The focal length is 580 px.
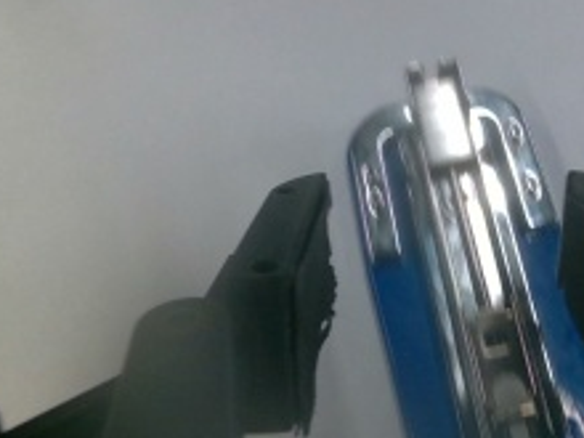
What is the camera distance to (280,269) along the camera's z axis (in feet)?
0.250

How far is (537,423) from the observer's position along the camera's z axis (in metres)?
0.118

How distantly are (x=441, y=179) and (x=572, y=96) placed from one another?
6.4 centimetres

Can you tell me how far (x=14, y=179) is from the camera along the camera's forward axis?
21.2cm

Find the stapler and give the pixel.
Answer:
(471, 317)

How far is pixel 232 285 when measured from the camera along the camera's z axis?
76 mm

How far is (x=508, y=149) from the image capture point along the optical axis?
15.9 cm

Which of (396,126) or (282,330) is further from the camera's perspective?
(396,126)

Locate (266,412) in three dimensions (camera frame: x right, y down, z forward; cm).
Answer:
(-0.3, 2.6, 8.0)

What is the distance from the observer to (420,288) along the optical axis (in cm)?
14.8

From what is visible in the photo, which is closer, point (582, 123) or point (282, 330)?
point (282, 330)

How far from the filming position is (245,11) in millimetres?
213

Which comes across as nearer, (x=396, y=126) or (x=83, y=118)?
(x=396, y=126)

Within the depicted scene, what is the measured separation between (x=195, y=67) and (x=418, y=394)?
13.5cm

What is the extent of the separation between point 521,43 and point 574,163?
0.153ft

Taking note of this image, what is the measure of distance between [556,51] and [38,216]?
0.587ft

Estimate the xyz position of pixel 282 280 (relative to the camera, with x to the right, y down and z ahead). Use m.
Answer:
(-0.001, 0.008, 0.074)

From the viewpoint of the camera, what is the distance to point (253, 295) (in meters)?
0.076
